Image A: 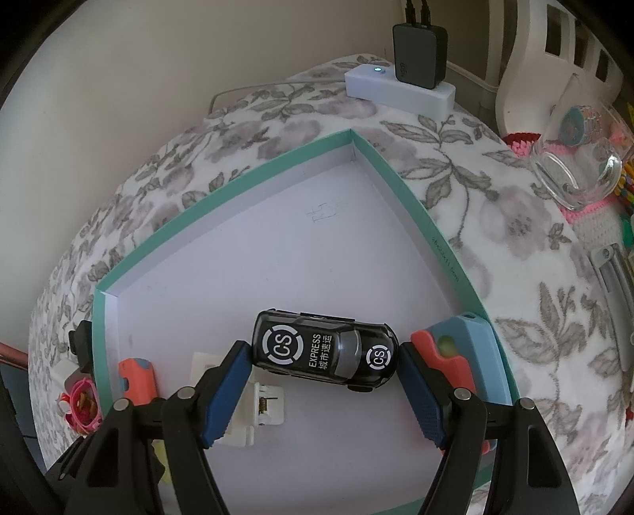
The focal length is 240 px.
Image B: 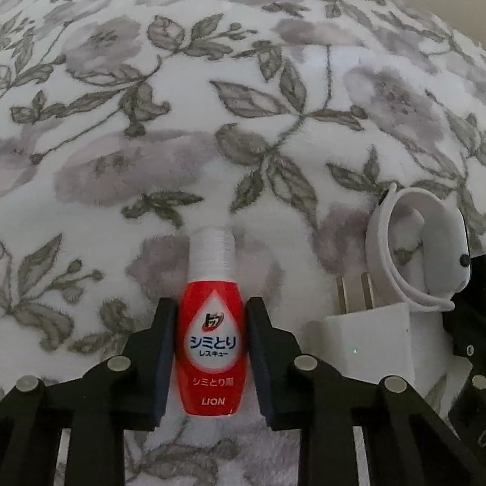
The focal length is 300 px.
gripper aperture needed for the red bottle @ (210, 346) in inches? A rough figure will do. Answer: About 1 inch, judging by the image.
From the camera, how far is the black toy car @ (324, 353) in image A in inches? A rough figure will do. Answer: About 4 inches from the camera.
